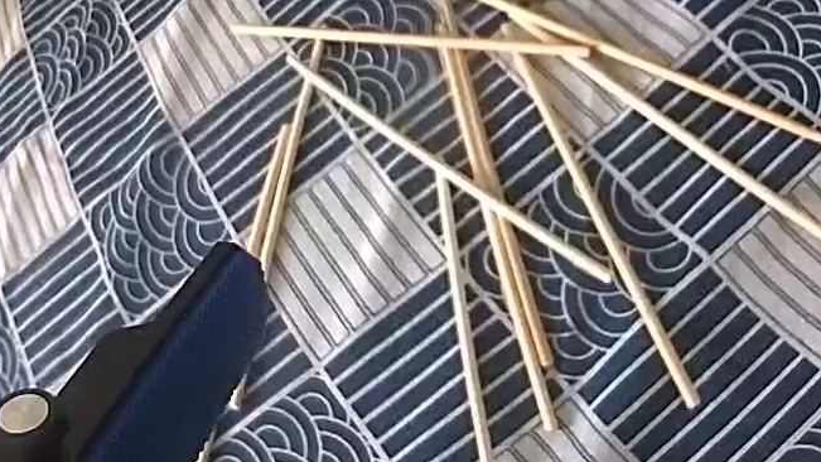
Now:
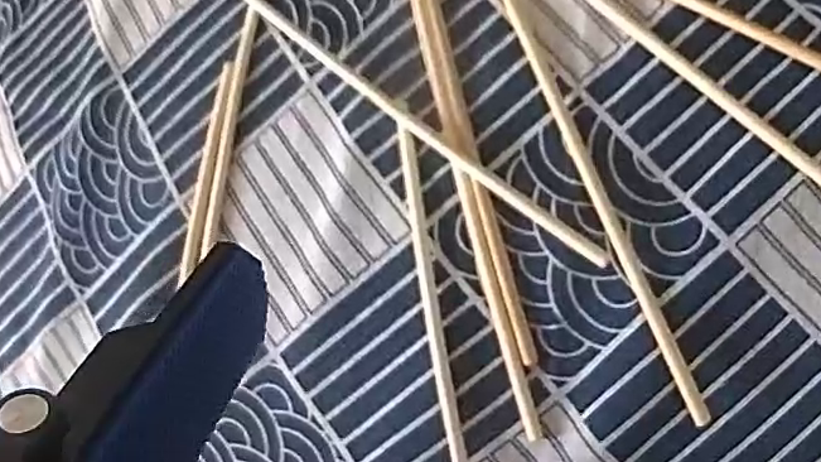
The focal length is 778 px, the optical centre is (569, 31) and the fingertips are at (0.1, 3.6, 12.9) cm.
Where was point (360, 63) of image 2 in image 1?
[403, 126]
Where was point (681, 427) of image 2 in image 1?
[676, 412]
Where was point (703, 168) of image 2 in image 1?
[688, 204]
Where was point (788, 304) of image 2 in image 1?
[760, 311]
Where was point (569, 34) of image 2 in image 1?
[578, 105]
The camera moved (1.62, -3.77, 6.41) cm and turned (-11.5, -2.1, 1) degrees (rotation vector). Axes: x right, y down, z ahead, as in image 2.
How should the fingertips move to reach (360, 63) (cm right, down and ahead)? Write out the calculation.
In image 1: (403, 126)
Lens distortion: small
Corrected for the turn = (403, 126) rotated by (11.5, 2.1, -1) degrees = (434, -28)
Disparity in y = -28 − 63 = -91 px
Pixels from centre = -28 − 31 = -59 px
Depth = (focal length × move down − pixels from centre × move ahead) ÷ disparity = (778 × (-3.77) − (-59) × 6.41) ÷ (-91) = (-2933.06 − (-378.19)) ÷ (-91) = -2554.87 ÷ (-91) = 28.1 cm
Right of the camera ≈ -7.7 cm
Down from the camera ≈ 1.2 cm
From the fingertips = (right, down, depth) − fingertips = (-7.7, 1.2, 28.1) − (0.1, 3.6, 12.9) = (-7.8, -2.4, 15.2) cm
Between the fingers? no
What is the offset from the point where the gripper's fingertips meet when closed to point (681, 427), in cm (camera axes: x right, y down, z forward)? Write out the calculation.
In image 1: (676, 412)
Lens distortion: noticeable, but triangulation still works here
Corrected for the turn = (676, 412) rotated by (11.5, 2.1, -1) degrees = (701, 233)
Disparity in y = 233 − 427 = -194 px
Pixels from centre = 233 − 31 = 202 px
Depth = (focal length × move down − pixels from centre × move ahead) ÷ disparity = (778 × (-3.77) − 202 × 6.41) ÷ (-194) = (-2933.06 − 1294.82) ÷ (-194) = -4227.88 ÷ (-194) = 21.8 cm
Right of the camera ≈ 3.5 cm
Down from the camera ≈ 12.3 cm
From the fingertips = (right, down, depth) − fingertips = (3.5, 12.3, 21.8) − (0.1, 3.6, 12.9) = (3.4, 8.7, 8.9) cm
Between the fingers? no
